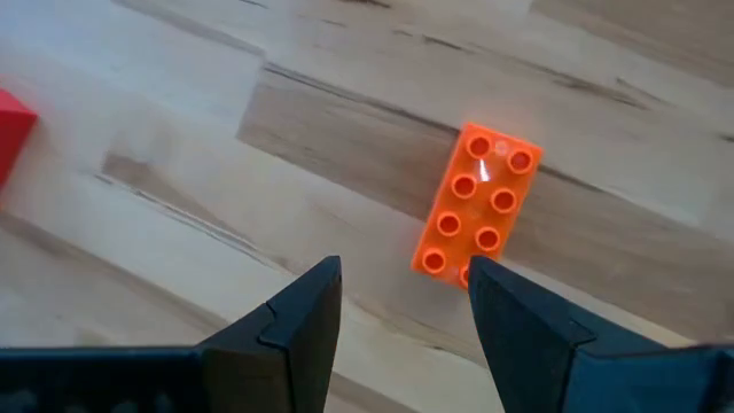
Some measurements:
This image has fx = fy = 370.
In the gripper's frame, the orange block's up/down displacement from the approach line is 5 mm up.
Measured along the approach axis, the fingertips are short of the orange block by 40 mm.
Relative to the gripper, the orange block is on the right.
